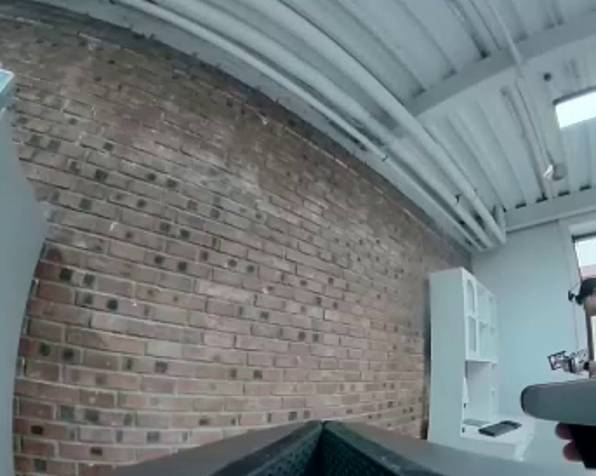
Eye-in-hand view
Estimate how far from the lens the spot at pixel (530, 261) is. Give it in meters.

2.15 m.

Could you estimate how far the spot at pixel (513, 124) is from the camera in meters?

1.65 m, roughly.

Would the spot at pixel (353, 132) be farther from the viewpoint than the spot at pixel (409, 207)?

no

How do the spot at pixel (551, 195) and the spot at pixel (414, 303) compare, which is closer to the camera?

The spot at pixel (414, 303) is in front.

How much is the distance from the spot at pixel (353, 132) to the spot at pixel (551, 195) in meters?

It comes to 2.35 m.

